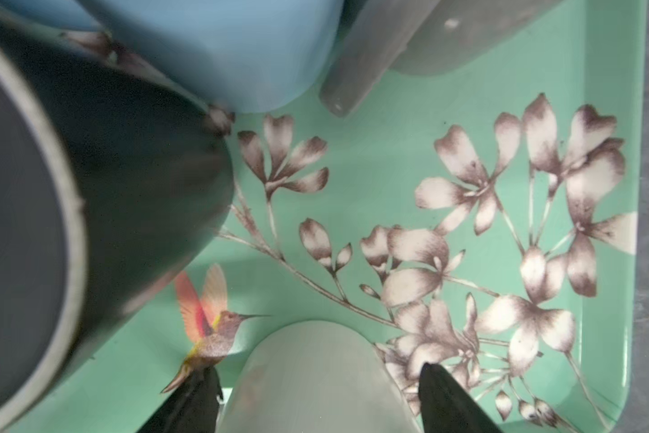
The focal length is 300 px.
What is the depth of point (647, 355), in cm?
17.2
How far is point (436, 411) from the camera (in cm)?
8.2
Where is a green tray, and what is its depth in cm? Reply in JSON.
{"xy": [573, 59], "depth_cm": 14.3}
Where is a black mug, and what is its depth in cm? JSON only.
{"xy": [65, 172], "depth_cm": 4.7}
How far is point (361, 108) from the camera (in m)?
0.142
